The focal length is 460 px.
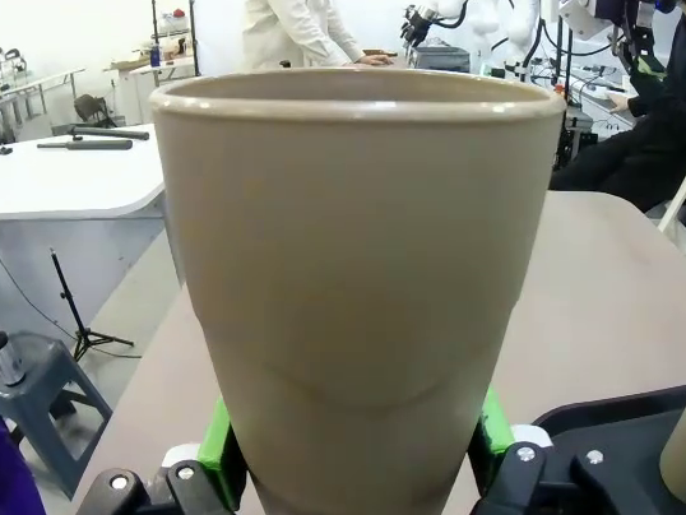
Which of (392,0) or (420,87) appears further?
(392,0)

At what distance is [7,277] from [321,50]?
6.997ft

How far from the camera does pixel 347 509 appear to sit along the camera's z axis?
0.307 feet

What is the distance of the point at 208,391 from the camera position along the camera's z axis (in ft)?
1.107

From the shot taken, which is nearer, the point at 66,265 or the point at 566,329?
the point at 566,329

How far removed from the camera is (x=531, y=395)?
0.315 m

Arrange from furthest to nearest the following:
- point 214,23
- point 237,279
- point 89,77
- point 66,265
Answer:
point 89,77 > point 214,23 > point 66,265 > point 237,279

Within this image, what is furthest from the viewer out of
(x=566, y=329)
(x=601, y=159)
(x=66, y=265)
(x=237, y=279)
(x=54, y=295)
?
(x=66, y=265)

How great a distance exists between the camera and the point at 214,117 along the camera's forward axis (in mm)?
53

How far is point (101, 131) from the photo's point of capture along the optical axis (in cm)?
109.6

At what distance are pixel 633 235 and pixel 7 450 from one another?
0.779 m

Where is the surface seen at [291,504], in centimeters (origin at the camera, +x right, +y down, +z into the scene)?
(-1.3, 5.8, 9.8)

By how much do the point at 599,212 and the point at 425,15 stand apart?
1586mm

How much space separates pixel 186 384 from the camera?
343 mm

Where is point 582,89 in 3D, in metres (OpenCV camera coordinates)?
(1.153, -0.809, 1.923)

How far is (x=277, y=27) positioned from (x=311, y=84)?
1.929 m

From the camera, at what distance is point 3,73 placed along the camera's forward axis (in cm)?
386.9

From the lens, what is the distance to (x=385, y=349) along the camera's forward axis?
0.068 m

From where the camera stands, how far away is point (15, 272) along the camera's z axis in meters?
2.242

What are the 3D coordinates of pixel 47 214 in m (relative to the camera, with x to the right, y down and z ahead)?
(-0.528, -0.072, 0.706)

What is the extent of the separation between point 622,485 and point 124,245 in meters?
2.744

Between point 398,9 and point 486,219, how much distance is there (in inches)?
111.33

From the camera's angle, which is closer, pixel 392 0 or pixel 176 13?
pixel 392 0
